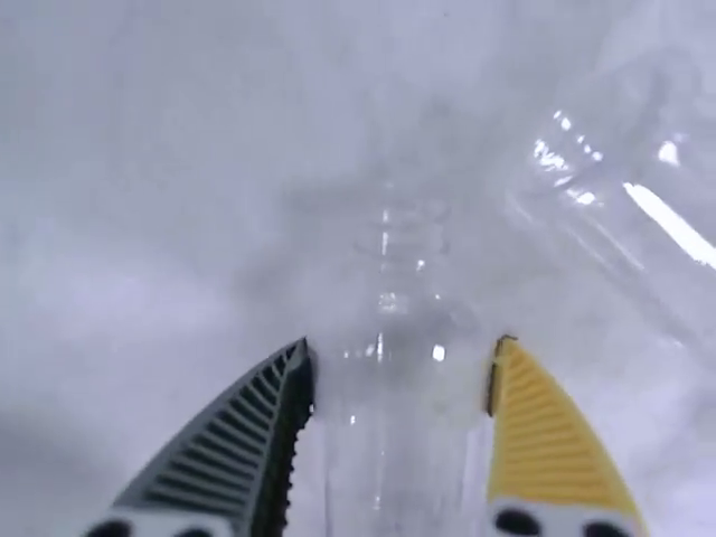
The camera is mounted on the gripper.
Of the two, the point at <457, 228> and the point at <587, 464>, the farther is the point at <457, 228>.
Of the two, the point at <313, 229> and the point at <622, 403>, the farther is the point at <622, 403>.
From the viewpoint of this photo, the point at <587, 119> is 12.5 cm away.
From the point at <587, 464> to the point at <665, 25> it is 10.2 cm.
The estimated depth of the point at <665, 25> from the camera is 11.8 cm.
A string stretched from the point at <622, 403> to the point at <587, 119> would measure 8.8 cm.
